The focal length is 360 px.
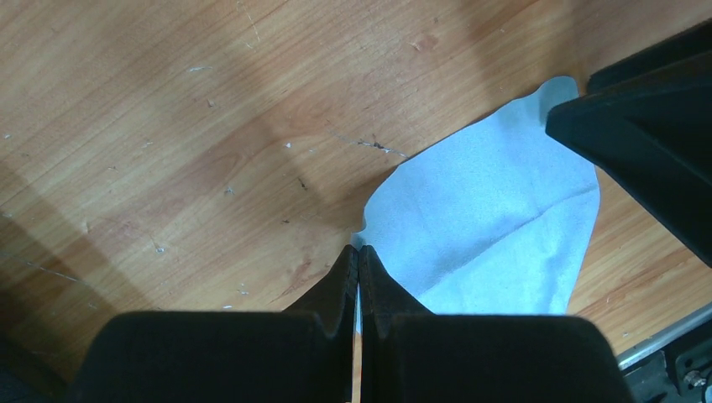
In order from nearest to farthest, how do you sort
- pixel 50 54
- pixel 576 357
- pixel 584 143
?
pixel 576 357 < pixel 50 54 < pixel 584 143

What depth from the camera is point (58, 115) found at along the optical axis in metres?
0.119

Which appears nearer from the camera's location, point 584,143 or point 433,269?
point 584,143

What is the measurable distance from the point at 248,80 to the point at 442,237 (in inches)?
4.26

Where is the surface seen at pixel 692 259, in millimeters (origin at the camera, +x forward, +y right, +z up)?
(227, 209, -35)

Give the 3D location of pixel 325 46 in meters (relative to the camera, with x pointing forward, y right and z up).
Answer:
(0.127, -0.013, 0.056)

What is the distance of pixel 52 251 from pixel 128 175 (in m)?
0.045

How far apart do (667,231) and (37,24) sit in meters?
0.302

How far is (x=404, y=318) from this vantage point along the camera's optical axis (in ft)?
0.111

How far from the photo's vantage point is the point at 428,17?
13.0cm

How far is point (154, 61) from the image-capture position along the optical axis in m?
0.118

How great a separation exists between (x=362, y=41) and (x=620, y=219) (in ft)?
0.561

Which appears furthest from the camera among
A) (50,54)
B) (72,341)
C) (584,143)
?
(72,341)

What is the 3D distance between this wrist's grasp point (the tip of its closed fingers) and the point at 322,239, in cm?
2.2

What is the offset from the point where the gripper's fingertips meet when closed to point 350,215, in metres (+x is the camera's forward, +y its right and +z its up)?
(0.010, -0.005, 0.014)

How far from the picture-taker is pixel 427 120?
0.147 meters

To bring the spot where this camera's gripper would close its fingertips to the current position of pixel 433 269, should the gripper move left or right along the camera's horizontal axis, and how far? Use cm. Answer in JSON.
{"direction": "right", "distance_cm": 3.6}

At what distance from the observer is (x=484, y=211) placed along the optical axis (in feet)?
0.561

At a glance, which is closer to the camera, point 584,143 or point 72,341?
point 584,143

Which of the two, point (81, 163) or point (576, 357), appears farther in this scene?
point (81, 163)

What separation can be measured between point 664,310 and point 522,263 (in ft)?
0.461

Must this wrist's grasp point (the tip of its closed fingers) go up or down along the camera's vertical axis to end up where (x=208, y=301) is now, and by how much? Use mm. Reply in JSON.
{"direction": "down", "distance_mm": 25}

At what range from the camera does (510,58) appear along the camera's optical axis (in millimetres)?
143

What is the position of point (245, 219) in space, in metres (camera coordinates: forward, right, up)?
(0.150, -0.048, -0.006)

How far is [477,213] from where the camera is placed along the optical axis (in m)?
0.170

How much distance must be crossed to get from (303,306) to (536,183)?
13.4cm

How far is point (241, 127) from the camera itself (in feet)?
0.437
